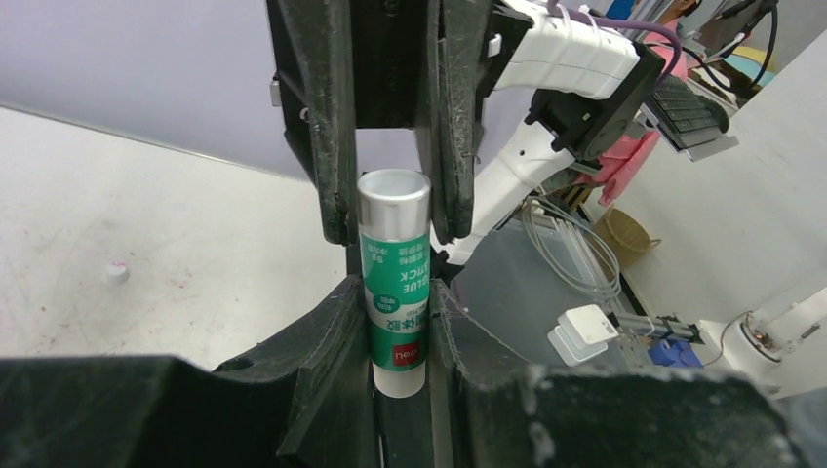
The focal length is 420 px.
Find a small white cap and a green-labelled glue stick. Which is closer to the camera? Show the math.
Small white cap: at (397, 384), depth ≈ 13.5 cm
Green-labelled glue stick: at (394, 189), depth ≈ 10.6 cm
Comparison: 10.6 < 13.5
Closer: green-labelled glue stick
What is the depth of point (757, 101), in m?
2.079
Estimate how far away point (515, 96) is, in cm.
77.3
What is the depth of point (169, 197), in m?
0.605
